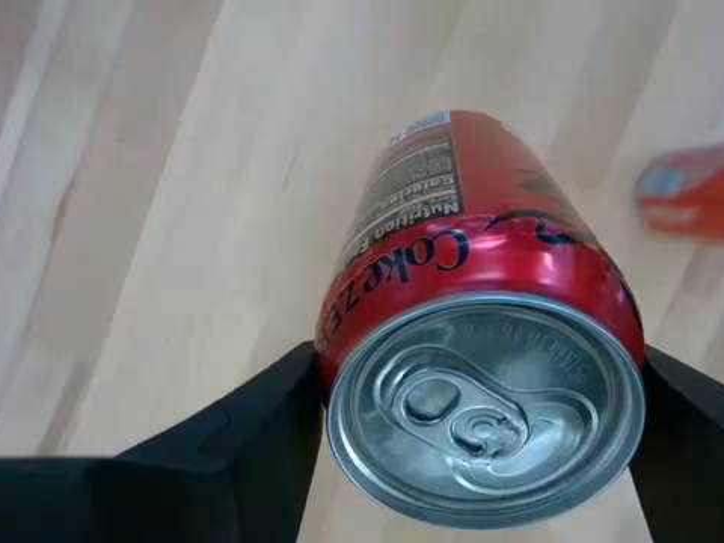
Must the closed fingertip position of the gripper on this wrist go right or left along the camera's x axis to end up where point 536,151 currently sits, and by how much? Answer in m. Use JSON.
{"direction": "right", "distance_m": 0.103}

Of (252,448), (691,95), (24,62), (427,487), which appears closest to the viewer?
(252,448)

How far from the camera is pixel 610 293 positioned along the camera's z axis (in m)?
0.078

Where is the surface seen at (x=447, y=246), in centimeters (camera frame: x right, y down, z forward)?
(1.4, -0.4, 8.0)

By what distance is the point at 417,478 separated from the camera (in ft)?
0.299

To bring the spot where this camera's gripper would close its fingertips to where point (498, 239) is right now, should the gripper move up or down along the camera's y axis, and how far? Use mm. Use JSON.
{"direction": "up", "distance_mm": 26}

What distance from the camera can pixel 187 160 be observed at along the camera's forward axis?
0.326m

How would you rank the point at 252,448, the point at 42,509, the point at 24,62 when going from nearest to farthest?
the point at 42,509 < the point at 252,448 < the point at 24,62

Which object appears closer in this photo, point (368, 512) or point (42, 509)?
point (42, 509)

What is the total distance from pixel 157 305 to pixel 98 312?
3.8cm

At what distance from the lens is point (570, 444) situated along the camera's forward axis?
3.29 inches

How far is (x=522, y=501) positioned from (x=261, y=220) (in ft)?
0.901

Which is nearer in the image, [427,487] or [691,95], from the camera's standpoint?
[427,487]

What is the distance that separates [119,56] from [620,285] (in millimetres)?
333

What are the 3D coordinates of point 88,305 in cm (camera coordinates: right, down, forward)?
(-17.9, 2.2, 33.7)

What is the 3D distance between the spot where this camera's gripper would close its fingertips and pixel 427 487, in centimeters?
2.8

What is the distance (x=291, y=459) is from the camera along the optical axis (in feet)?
0.269

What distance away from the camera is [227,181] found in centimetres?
32.9

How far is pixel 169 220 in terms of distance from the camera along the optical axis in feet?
1.088

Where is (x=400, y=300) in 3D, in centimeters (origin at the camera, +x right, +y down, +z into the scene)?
(0.6, 0.5, 7.9)

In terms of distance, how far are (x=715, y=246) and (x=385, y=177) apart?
0.355 m

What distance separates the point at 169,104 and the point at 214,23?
58 millimetres

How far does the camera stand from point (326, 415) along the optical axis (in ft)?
0.286

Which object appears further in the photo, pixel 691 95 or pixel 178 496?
pixel 691 95

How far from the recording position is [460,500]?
0.091 m

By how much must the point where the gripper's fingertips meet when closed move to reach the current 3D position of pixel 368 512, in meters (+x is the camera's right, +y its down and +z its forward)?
(-0.015, 0.164, 0.263)
